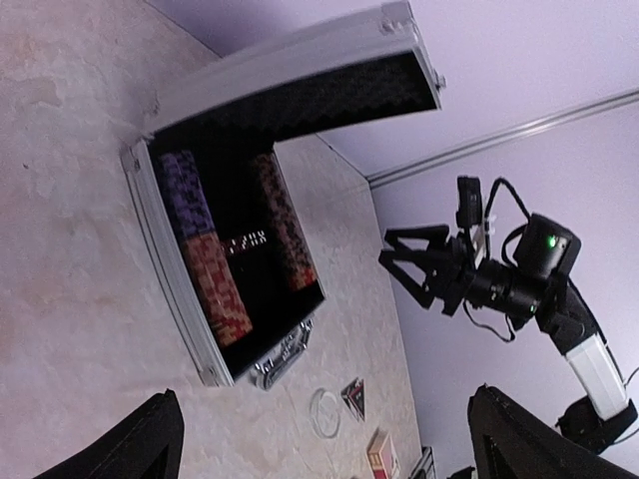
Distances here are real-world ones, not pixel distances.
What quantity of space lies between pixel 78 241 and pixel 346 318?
42.2 centimetres

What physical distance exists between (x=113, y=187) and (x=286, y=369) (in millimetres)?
246

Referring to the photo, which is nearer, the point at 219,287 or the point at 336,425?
the point at 219,287

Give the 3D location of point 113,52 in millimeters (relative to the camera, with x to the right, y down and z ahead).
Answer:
(-196, -178, 261)

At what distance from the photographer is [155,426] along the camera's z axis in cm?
7.8

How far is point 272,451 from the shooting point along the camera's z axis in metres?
0.306

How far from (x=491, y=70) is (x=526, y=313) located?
463 millimetres

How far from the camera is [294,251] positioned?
0.389 meters

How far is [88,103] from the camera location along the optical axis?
230 millimetres

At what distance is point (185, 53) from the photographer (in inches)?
14.24

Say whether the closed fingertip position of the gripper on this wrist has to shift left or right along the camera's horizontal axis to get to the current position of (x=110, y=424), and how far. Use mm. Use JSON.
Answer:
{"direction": "left", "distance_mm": 139}

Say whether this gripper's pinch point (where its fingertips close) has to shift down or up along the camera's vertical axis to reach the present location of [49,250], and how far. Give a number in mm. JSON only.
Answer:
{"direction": "up", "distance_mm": 44}

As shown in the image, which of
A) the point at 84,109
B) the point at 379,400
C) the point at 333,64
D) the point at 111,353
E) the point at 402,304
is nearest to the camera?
the point at 333,64

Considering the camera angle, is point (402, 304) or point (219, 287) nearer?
point (219, 287)

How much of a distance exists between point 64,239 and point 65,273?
23 mm

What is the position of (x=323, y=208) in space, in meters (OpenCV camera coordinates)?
(0.006, -0.054, 0.598)

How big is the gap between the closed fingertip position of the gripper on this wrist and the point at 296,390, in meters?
0.307

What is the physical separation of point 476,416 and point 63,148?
0.287 m

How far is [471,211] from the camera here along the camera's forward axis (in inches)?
13.56

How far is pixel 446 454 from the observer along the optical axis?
0.743m

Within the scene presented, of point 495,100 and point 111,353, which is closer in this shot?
point 111,353

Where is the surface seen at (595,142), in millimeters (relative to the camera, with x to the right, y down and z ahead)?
(712, -254, 695)

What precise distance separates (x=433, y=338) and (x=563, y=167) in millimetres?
552

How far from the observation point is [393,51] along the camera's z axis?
0.537ft

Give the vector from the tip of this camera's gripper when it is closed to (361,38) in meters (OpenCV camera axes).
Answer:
(0.021, -0.158, 0.072)

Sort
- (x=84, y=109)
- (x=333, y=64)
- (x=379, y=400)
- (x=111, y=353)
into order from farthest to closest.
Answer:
(x=379, y=400)
(x=84, y=109)
(x=111, y=353)
(x=333, y=64)

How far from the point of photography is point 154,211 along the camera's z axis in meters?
0.246
